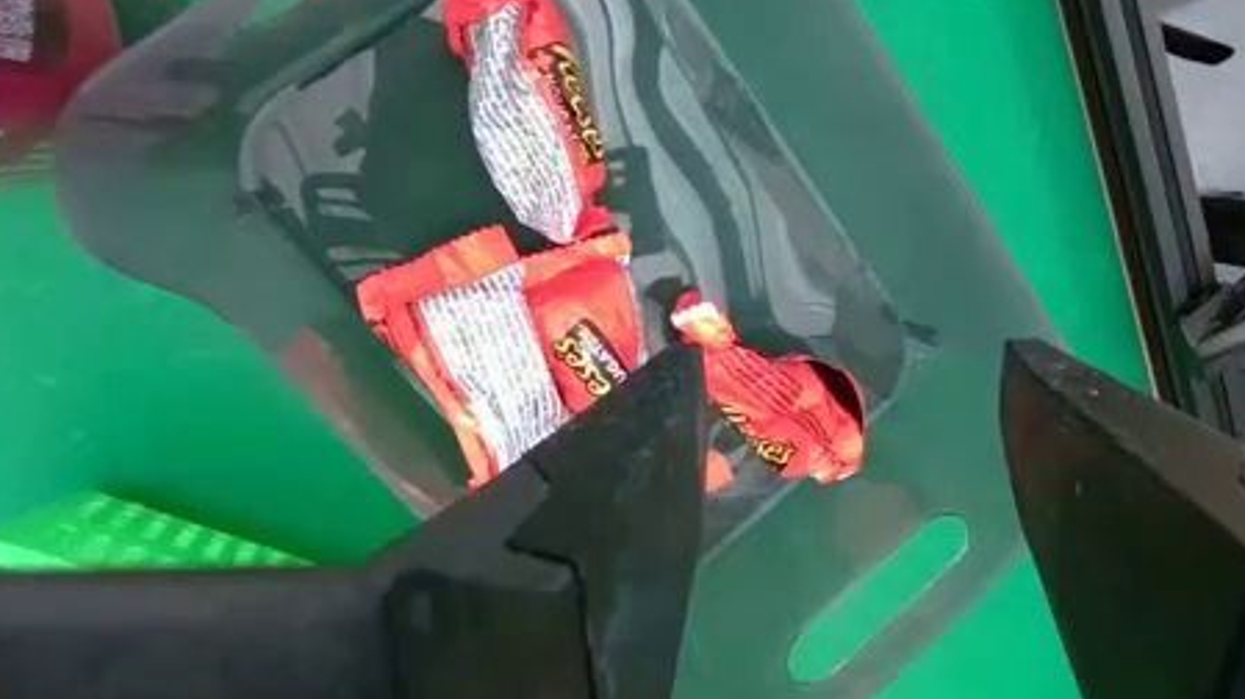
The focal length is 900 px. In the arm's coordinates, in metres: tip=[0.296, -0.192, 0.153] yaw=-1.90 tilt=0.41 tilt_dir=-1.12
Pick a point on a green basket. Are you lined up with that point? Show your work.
Green basket: at (95, 533)
Going straight down, the gripper lands at: (637, 274)
Offset right in the image ≈ -0.123 m
Offset up in the image ≈ -0.052 m
Image right, in the arm's axes = (cos(yaw), sin(yaw)) = (cos(-1.90), sin(-1.90)) = (-0.323, -0.946)
Image up, in the arm's axes = (-sin(yaw), cos(yaw)) = (0.946, -0.323)
Move = offset right × image right + offset up × image up = -0.123 × (-0.323, -0.946) + (-0.052) × (0.946, -0.323) = (-0.009, 0.133) m
New position = tip + move = (0.296, -0.192) + (-0.009, 0.133) = (0.287, -0.059) m
Length of the move = √((-0.009)² + 0.133²) = 0.133 m
Lined up (within 0.02 m)? 0.133 ≥ 0.02, so no
